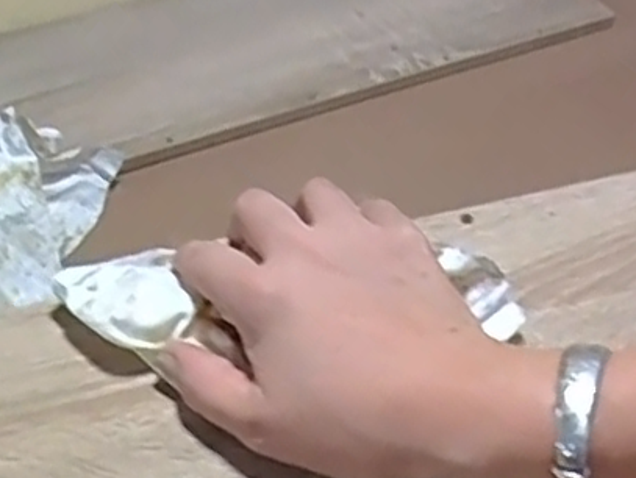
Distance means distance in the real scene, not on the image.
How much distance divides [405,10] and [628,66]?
20.9cm

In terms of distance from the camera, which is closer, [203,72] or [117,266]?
[117,266]

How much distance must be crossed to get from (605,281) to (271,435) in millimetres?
165

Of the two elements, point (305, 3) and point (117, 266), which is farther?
point (305, 3)

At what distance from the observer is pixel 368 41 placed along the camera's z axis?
0.884 m

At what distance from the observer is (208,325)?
36.7 centimetres

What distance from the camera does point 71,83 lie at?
826mm

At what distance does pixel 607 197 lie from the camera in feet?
1.423

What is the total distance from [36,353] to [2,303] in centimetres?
26.5

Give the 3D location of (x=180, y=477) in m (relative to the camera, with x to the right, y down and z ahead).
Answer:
(-0.049, 0.084, 0.329)

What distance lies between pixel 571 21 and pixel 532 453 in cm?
69.2

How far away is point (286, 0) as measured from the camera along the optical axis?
91.3 centimetres

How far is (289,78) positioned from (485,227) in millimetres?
449

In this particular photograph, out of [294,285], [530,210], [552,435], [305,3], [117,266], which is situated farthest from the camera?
[305,3]

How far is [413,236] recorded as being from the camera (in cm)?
35.0

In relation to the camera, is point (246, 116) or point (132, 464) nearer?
point (132, 464)

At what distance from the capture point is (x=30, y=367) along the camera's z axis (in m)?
0.365

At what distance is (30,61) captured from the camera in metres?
0.847

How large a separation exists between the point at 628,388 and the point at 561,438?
1.00 inches

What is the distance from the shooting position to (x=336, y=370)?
0.312m

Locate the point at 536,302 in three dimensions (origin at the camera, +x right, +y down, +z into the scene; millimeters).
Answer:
(88, 26, 389)

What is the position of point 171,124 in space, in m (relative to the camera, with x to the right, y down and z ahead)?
(-0.121, -0.094, 0.778)

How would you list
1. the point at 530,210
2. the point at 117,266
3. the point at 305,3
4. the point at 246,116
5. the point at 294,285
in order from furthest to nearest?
the point at 305,3, the point at 246,116, the point at 530,210, the point at 117,266, the point at 294,285
